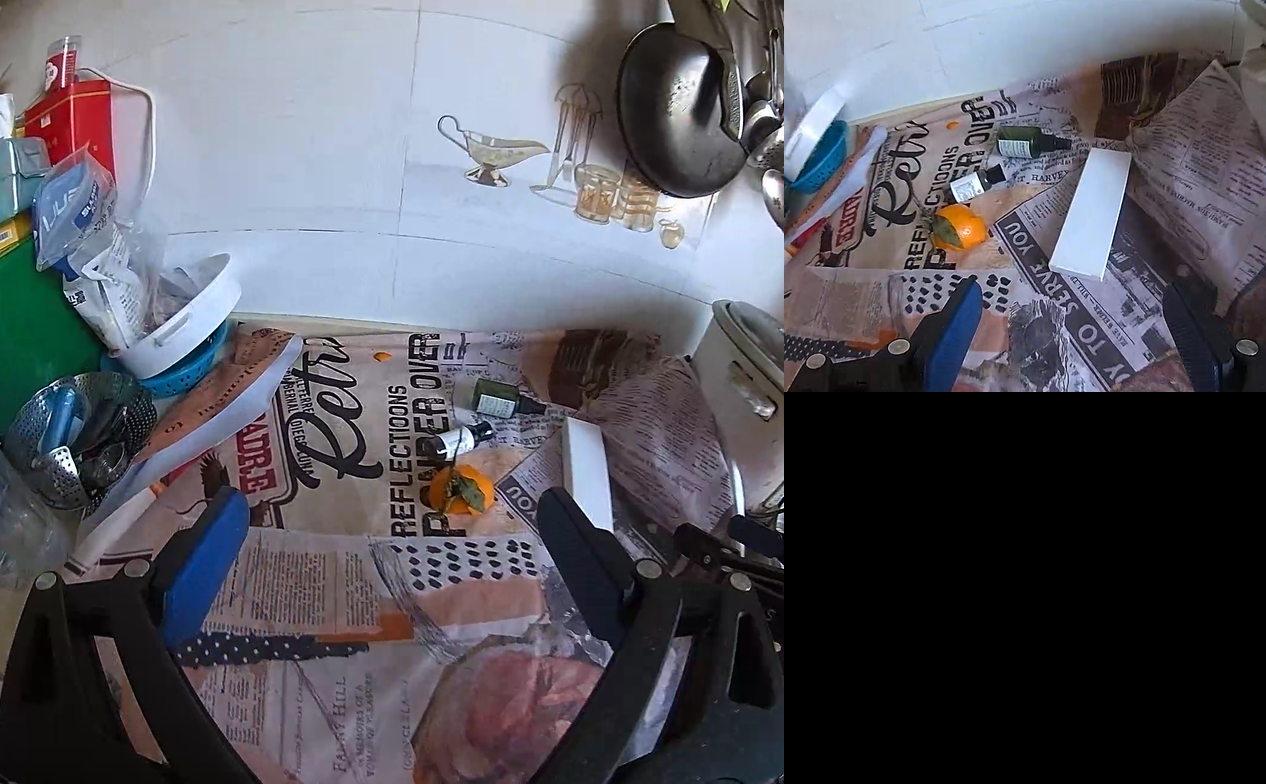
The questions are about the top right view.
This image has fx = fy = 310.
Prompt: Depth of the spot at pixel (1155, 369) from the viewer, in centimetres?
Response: 19.1

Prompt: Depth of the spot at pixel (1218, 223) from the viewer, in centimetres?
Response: 20.6

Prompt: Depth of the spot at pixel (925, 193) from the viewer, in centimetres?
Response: 39.1

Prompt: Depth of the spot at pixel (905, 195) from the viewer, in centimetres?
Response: 40.2

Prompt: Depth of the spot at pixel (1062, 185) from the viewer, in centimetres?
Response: 34.3

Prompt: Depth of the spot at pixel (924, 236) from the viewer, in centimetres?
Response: 34.1

